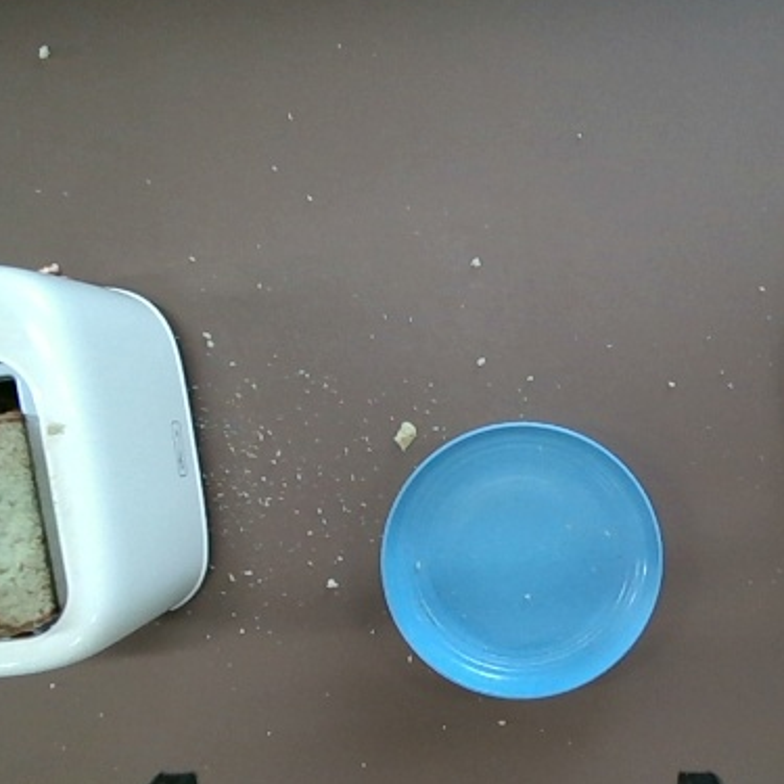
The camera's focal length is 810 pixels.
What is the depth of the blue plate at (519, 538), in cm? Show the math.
True span ≈ 19.8 cm
Edges: (381, 560), (661, 560)
Span in the image = 661 - 381 = 280 px
Distance = focal length × true span / span in the image = 810 × 19.8 / 280 = 57.3 cm
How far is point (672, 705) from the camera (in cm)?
60.7
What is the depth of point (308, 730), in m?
0.608
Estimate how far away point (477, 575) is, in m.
0.590
